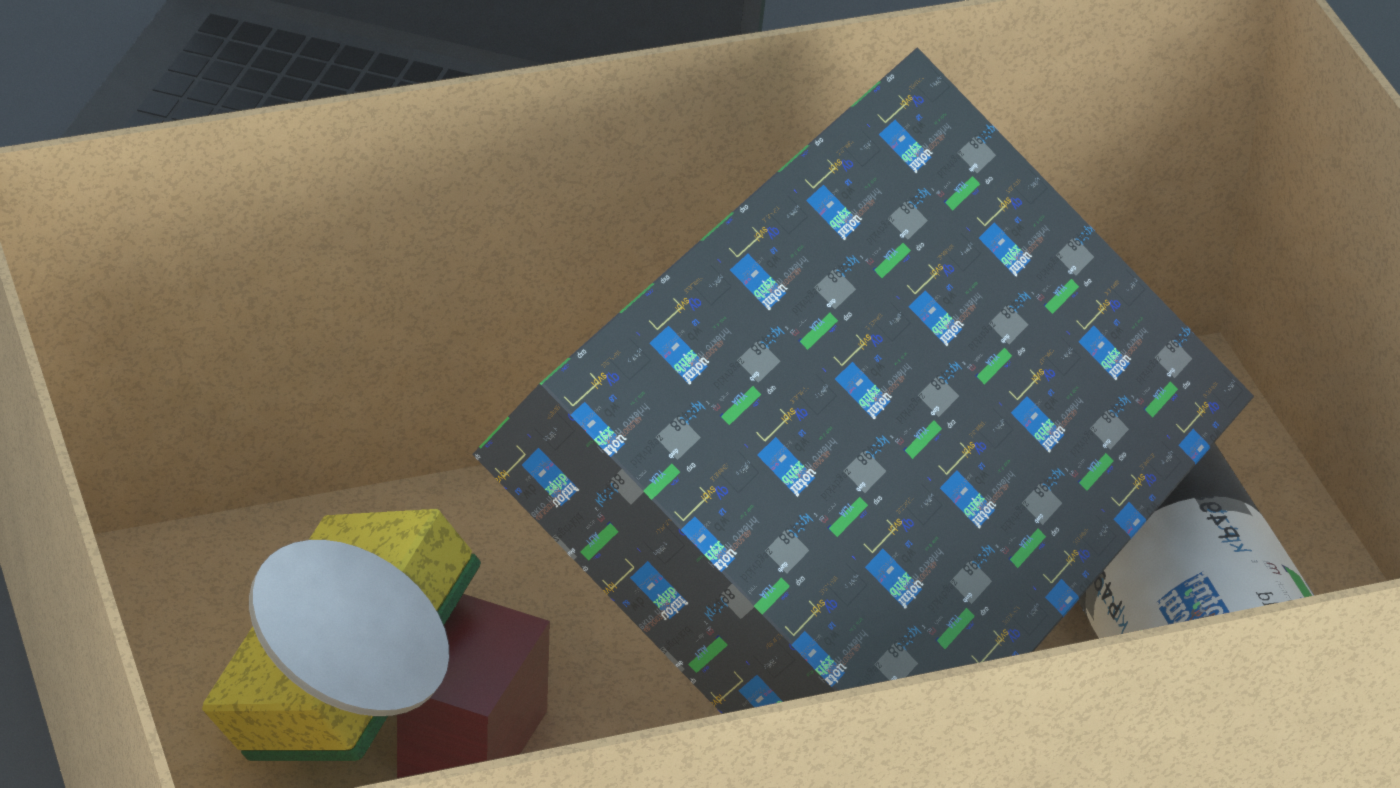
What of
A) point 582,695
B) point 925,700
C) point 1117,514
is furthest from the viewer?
point 582,695

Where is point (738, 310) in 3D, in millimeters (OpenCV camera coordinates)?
(15, -33, 1567)

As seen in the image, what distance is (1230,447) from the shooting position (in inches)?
74.04

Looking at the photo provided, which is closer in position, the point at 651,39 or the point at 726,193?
the point at 726,193

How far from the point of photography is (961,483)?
158.2cm

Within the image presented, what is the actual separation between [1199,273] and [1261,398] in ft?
0.218

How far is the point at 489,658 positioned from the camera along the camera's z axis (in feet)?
5.482

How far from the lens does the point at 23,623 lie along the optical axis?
68.19 inches

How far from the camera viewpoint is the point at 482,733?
1652 millimetres

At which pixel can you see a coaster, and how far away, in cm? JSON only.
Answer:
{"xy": [348, 628], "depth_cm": 161.2}

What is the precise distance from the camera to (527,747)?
1.707m

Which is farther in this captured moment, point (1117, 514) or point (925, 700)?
point (1117, 514)

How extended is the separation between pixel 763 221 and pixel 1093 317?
16.0 cm

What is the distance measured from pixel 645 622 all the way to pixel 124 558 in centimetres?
34.7

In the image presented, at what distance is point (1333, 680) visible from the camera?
1509 mm

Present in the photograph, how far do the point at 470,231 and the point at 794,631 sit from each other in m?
0.333

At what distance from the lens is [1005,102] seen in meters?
1.809

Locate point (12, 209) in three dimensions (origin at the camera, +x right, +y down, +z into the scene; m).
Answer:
(-0.286, -0.077, 1.671)

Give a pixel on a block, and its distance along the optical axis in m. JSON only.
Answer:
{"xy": [480, 691], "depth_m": 1.656}
